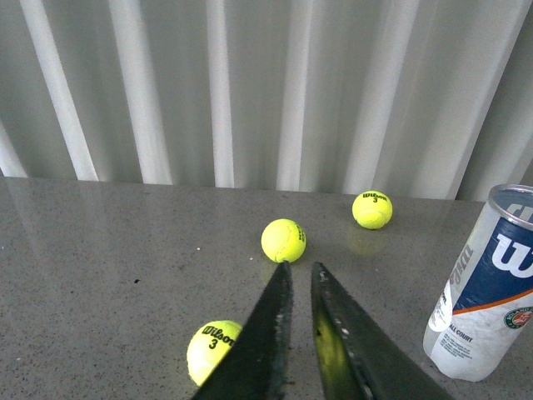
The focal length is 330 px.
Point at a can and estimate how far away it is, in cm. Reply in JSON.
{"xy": [484, 308], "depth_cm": 30.1}
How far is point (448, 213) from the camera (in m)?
0.67
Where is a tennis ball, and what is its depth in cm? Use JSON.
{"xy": [215, 337], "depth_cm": 31.8}
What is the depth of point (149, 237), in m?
0.55
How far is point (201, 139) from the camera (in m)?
0.68
